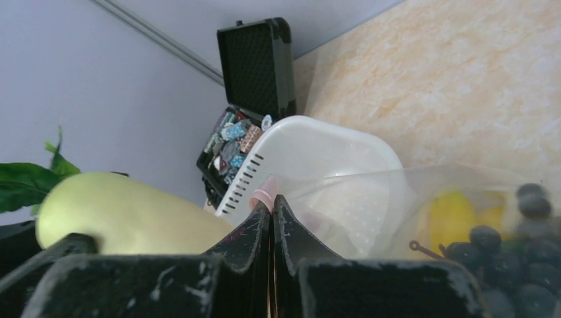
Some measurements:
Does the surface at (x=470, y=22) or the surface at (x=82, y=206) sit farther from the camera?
The surface at (x=470, y=22).
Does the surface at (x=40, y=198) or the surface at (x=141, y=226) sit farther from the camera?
The surface at (x=40, y=198).
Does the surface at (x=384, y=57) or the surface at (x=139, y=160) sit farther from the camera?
The surface at (x=139, y=160).
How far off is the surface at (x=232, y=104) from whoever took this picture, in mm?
Around 843mm.
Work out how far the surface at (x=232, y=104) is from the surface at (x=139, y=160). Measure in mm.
Around 306mm.
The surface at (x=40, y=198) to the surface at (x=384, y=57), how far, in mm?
Around 558mm.
